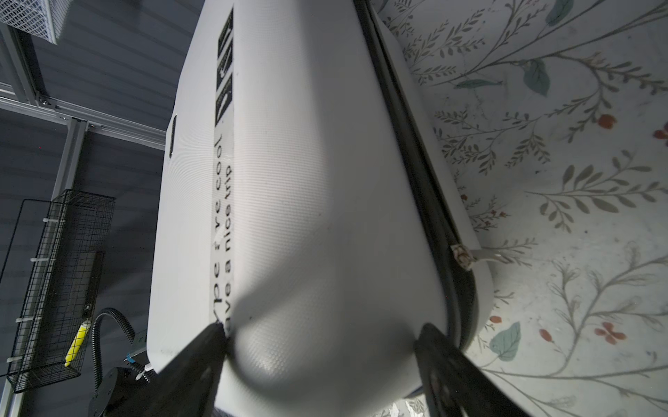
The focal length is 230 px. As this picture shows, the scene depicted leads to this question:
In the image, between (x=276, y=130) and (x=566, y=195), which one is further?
(x=566, y=195)

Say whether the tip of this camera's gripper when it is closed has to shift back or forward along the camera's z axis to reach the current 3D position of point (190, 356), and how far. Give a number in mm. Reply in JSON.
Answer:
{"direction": "back", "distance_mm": 20}

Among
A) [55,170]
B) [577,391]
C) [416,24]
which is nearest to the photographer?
[577,391]

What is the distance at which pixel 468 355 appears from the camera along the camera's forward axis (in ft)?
0.689

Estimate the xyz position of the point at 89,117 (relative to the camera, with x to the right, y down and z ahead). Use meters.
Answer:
(-0.657, -0.229, 0.661)

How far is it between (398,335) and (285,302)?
46mm

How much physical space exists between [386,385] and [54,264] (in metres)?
0.836

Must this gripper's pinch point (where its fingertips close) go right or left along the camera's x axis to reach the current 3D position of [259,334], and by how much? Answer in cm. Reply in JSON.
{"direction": "left", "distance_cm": 2.2}

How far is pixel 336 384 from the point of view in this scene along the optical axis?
0.083m

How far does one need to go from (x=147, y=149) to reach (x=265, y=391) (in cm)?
90.6

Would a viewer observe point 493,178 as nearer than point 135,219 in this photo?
Yes

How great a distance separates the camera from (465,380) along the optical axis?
64 millimetres

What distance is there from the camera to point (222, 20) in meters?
0.174

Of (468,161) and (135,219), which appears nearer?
(468,161)

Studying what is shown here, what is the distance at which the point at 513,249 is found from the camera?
0.196 metres

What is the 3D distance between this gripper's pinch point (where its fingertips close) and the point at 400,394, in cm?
4.1

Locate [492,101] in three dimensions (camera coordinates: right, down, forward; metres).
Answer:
(0.162, -0.091, 0.222)

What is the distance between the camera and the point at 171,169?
0.815 ft

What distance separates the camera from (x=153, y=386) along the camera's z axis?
6.3 cm

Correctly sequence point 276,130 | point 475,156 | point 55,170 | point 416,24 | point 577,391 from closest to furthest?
point 276,130 < point 577,391 < point 475,156 < point 416,24 < point 55,170

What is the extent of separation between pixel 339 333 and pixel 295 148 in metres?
0.071

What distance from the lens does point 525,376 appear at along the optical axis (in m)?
0.181

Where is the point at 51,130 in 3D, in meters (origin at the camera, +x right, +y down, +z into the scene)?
(-0.725, -0.184, 0.625)

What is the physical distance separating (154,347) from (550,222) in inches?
13.23

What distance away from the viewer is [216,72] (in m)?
0.163

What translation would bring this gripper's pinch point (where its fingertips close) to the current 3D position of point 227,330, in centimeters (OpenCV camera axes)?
(-3.7, -0.2, 0.0)

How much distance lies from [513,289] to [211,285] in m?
0.229
